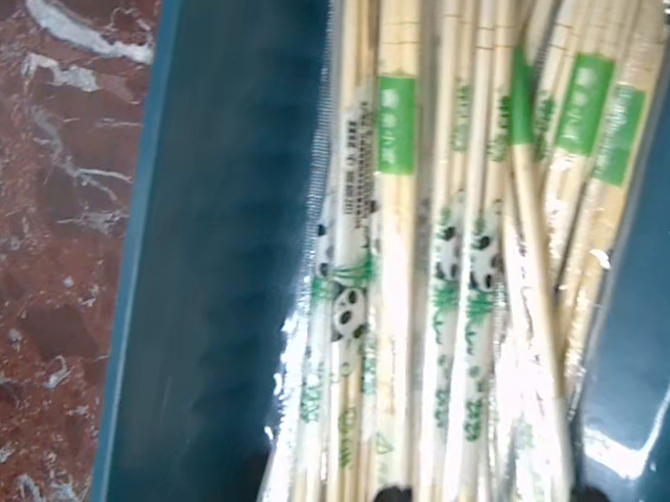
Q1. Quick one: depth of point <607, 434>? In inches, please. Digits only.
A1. 8.0

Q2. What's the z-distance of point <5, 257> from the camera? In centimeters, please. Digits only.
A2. 31.2

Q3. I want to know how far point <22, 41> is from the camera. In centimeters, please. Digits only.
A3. 28.5

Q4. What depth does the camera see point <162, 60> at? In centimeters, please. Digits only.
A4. 17.4

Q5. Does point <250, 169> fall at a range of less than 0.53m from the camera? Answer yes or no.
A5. Yes

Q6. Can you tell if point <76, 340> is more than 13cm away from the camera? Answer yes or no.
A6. Yes

